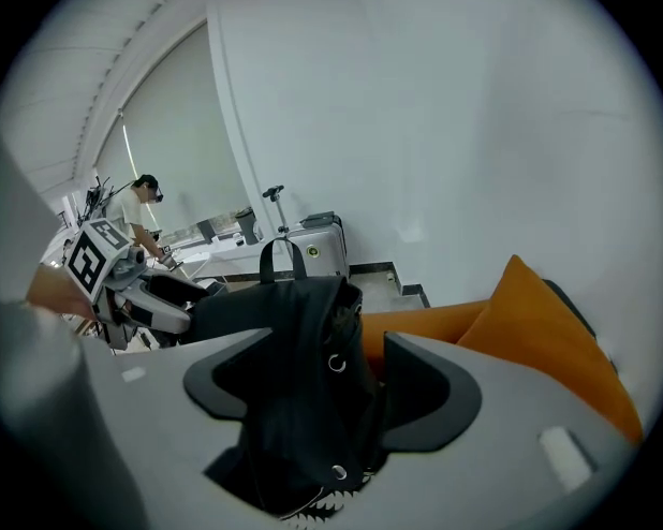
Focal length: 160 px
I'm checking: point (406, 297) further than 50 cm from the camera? yes
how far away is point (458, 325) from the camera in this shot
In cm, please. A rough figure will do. about 31 cm
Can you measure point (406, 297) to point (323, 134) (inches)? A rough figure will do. about 48 in
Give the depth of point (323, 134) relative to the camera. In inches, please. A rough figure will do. about 32 in
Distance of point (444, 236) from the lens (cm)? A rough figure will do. about 66 cm
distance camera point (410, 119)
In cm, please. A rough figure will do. about 63 cm
